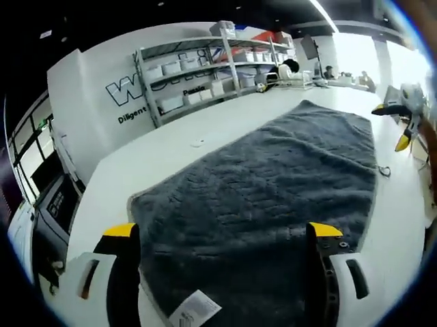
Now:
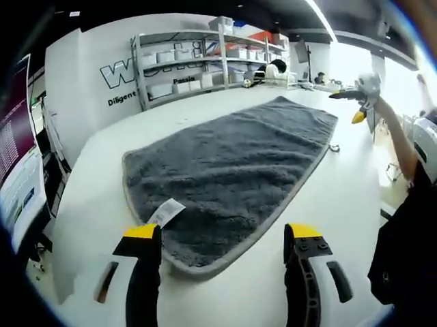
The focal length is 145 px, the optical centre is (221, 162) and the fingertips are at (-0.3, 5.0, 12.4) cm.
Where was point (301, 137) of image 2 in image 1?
[350, 161]
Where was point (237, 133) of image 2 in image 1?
[273, 161]
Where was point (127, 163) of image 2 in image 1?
[134, 213]
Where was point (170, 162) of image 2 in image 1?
[189, 220]
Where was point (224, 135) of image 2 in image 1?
[256, 166]
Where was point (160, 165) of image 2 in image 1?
[176, 224]
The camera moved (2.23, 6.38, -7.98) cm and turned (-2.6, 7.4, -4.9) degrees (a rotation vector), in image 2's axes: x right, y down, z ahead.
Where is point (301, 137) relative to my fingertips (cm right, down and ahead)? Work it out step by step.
Match in image 1: (350, 161)
Lens distortion: too large to triangulate
Estimated depth ≈ 28.7 cm
Right of the camera ≈ 18.0 cm
Down from the camera ≈ -5.8 cm
Offset = (right, down, depth) - fingertips = (18.0, -5.8, 28.7) - (-0.3, 5.0, 12.4) = (18.3, -10.8, 16.3) cm
Would the fingertips close on that exact spot? no
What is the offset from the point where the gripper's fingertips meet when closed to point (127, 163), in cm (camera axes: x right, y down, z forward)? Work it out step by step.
Match in image 1: (134, 213)
Lens distortion: too large to triangulate
Estimated depth ≈ 27.1 cm
Right of the camera ≈ -20.7 cm
Down from the camera ≈ 0.1 cm
Offset = (right, down, depth) - fingertips = (-20.7, 0.1, 27.1) - (-0.3, 5.0, 12.4) = (-20.4, -4.9, 14.7) cm
Would the fingertips close on that exact spot? no
